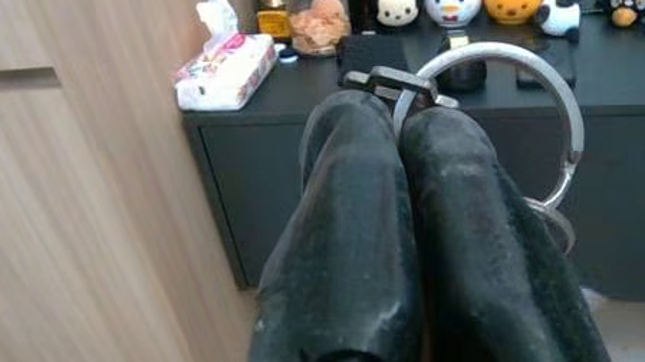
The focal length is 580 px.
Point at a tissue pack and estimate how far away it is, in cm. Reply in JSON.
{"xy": [224, 68], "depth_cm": 80.9}
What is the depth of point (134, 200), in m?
0.729
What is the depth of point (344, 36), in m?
0.940
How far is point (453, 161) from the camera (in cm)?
7.2
